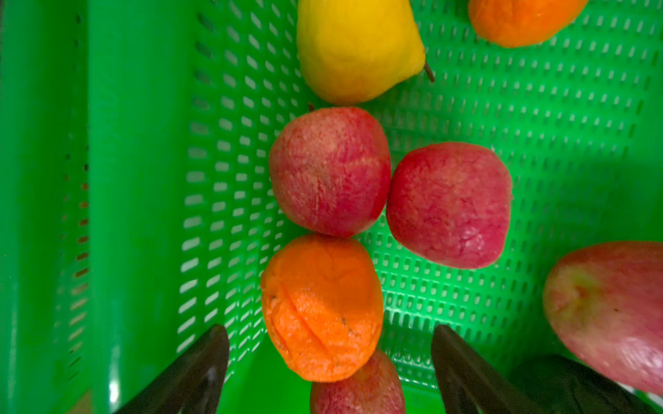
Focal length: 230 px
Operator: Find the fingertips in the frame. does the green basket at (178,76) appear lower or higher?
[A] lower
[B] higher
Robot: B
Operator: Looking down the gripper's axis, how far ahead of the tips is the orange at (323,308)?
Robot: 0.010 m
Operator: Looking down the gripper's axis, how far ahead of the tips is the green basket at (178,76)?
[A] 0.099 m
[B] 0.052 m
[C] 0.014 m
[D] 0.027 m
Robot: C
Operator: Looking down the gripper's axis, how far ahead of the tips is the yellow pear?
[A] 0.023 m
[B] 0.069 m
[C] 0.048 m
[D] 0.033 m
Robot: C
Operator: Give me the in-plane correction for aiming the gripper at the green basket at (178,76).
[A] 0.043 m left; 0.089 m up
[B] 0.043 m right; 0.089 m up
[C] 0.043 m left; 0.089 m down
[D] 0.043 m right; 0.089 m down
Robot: A
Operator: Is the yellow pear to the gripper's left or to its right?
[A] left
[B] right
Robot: B
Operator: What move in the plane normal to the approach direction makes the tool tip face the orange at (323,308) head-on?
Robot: 0.002 m left; 0.005 m up
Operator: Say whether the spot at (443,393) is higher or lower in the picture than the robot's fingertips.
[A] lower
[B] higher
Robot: A
